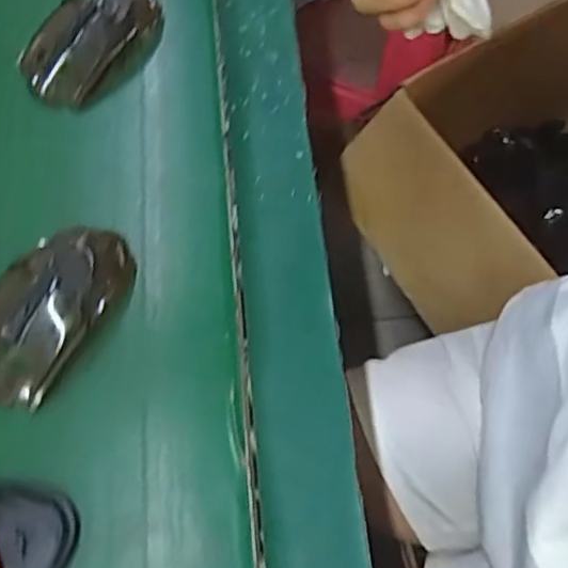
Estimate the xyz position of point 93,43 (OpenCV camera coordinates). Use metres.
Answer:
(-0.126, -0.159, 0.404)

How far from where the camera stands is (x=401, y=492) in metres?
0.550

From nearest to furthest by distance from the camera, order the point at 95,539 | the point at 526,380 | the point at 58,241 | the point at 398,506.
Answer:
the point at 95,539 → the point at 58,241 → the point at 526,380 → the point at 398,506

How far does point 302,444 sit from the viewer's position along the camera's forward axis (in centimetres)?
34.6

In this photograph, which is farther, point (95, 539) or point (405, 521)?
point (405, 521)

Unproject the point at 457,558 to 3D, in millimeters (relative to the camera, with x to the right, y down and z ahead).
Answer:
(143, 227, 565)

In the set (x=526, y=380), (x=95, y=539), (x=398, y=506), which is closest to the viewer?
(x=95, y=539)

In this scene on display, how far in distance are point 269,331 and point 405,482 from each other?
0.840 ft

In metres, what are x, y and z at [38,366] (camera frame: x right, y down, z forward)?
(-0.131, 0.043, 0.339)

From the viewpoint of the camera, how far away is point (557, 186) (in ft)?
3.900

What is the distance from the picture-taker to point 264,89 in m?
0.416

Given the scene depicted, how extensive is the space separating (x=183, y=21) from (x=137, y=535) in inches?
13.12

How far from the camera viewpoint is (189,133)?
0.414m

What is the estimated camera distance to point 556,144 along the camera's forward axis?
1.229 m

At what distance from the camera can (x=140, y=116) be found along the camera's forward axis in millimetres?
412

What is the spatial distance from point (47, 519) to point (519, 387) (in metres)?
0.351

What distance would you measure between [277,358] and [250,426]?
0.039 m

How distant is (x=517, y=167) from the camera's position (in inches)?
47.32

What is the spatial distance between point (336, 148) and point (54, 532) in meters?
1.087

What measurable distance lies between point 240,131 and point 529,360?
287mm

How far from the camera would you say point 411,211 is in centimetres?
87.6

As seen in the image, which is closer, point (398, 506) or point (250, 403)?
point (250, 403)

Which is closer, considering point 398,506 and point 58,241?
point 58,241
